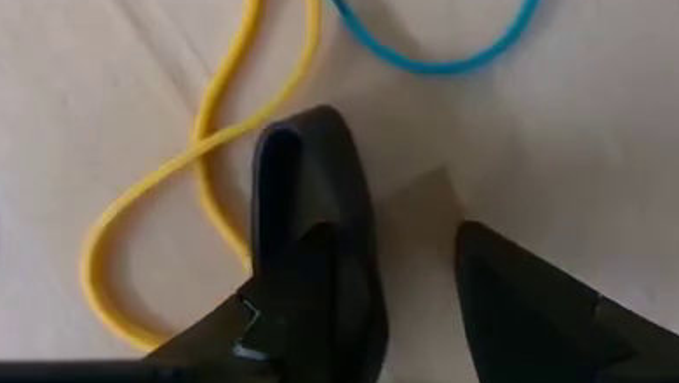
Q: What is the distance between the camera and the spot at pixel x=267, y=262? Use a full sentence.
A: The camera is separated from the spot at pixel x=267, y=262 by 11.0 cm.
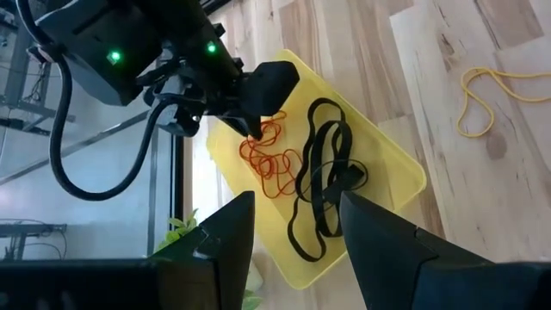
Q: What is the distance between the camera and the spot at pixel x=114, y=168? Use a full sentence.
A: The camera is separated from the spot at pixel x=114, y=168 by 234.8 cm.
